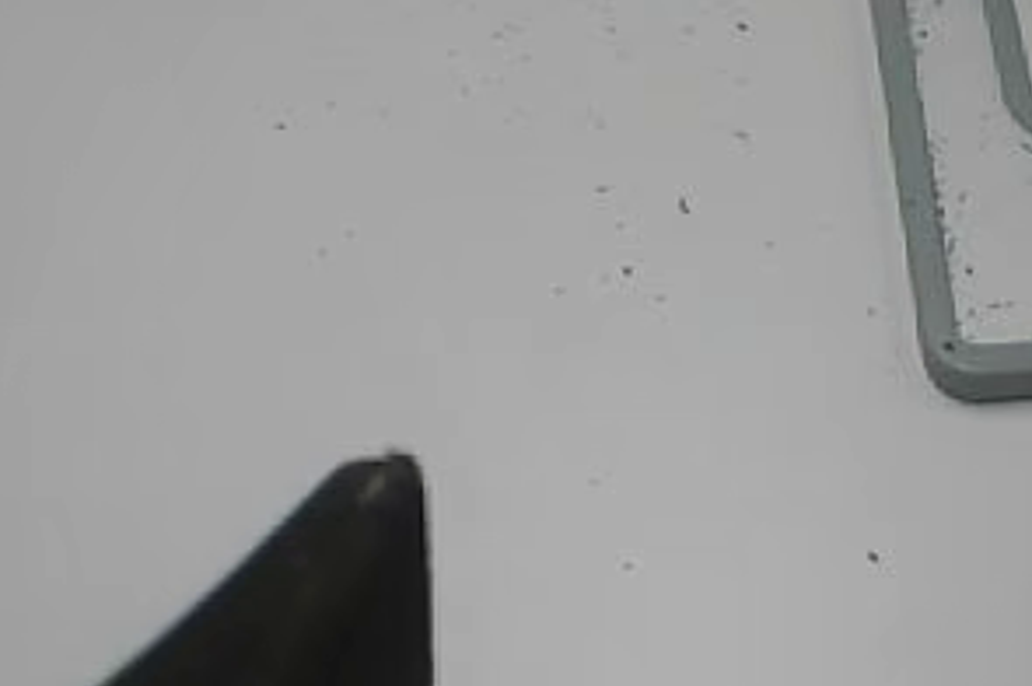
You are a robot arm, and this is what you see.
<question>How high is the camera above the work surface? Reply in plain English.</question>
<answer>The camera is at 33.2 cm.</answer>
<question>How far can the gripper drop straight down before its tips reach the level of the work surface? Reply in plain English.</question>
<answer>I'd estimate 21.7 cm.</answer>
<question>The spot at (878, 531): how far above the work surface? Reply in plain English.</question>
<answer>It's 0.0 cm up.</answer>
